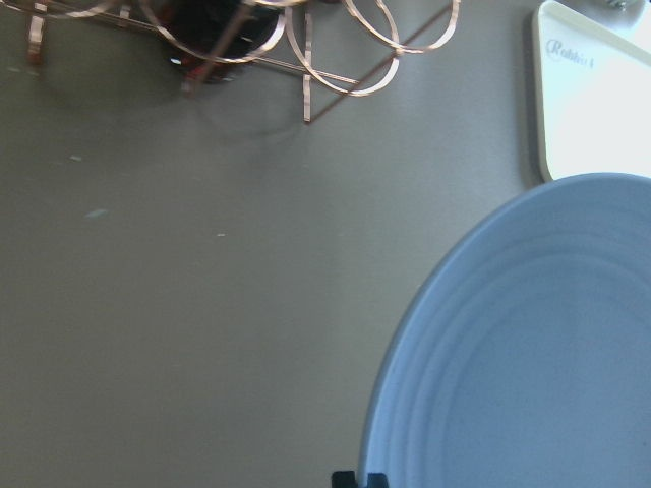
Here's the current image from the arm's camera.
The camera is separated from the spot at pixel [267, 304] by 30 centimetres.
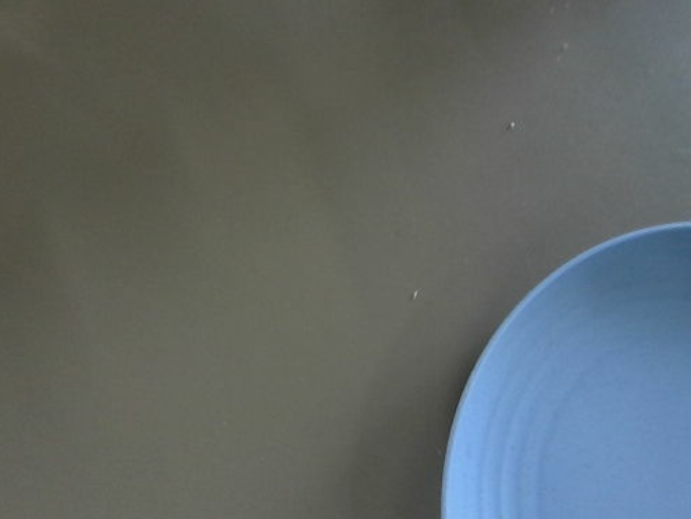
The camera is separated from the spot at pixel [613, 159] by 28 centimetres.
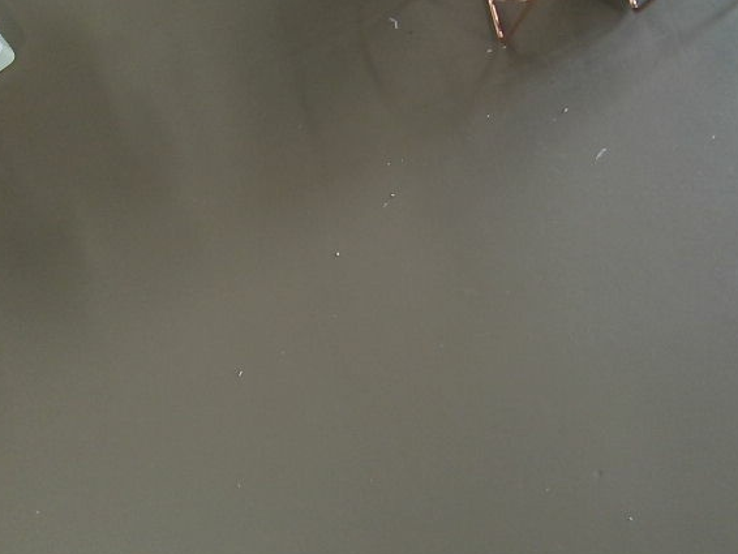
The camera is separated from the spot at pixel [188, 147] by 36 centimetres.
